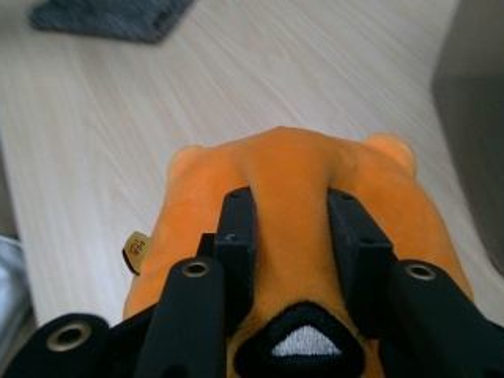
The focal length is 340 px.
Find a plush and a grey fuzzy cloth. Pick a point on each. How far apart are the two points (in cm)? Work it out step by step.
Plush: pixel (292, 161), depth ≈ 10.6 cm
Grey fuzzy cloth: pixel (131, 19), depth ≈ 33.8 cm
Gap in the image plane ≈ 20.8 cm
Depth gap = 33.8 - 10.6 = 23.2 cm
Straight-line distance = sqrt(gap in the image plane^2 + depth gap^2) = sqrt(20.8^2 + 23.2^2) = 31.2 cm
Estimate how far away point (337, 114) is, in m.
0.287
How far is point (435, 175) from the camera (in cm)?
24.9
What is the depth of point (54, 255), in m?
0.227
